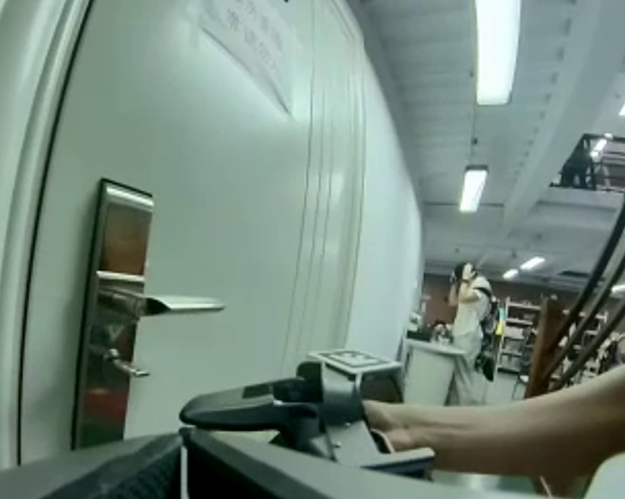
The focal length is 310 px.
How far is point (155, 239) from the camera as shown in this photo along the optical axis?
1.070 ft

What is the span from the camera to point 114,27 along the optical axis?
0.259 meters

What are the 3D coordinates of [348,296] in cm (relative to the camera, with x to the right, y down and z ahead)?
(11.7, 14.9, 103.9)

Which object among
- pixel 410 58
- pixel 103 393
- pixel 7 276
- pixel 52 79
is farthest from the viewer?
pixel 410 58

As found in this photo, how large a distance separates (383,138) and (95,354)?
5.308 ft

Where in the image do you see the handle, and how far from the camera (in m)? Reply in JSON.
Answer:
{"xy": [179, 304], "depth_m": 0.286}

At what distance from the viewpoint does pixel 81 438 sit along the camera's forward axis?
22.2 centimetres

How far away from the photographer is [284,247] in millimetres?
639

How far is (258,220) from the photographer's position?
0.539 meters

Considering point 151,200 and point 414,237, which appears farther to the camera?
point 414,237

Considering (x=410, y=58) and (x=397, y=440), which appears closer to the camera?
(x=397, y=440)

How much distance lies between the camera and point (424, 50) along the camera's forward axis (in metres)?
1.849

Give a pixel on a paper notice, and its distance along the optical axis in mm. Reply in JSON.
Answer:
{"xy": [243, 21], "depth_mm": 489}

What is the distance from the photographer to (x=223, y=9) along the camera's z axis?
43.6cm

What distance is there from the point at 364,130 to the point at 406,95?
4.819ft

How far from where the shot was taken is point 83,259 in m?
0.238

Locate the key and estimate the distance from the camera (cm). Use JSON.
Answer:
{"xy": [140, 372], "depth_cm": 29.9}

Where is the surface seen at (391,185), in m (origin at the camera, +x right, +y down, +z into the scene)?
(0.444, -0.350, 1.842)

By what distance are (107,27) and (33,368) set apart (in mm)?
369

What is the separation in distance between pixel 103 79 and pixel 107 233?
0.166m
